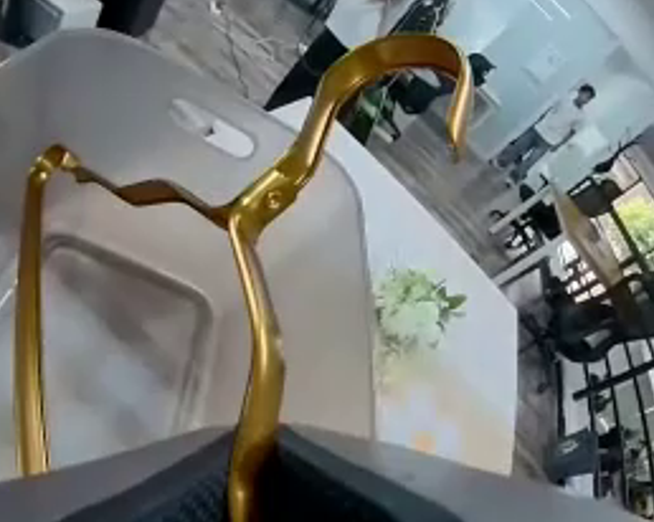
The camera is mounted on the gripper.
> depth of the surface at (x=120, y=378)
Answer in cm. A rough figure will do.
It's 33 centimeters away.
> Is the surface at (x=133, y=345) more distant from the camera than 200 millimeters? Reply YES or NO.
YES
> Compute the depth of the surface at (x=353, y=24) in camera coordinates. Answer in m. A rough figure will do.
Its depth is about 1.45 meters.
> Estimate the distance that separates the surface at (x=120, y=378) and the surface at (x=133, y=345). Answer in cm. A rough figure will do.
I'd say 4 centimeters.
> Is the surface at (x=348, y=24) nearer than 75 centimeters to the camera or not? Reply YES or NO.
NO
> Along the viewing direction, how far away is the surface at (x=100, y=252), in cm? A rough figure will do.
Maybe 37 centimeters.
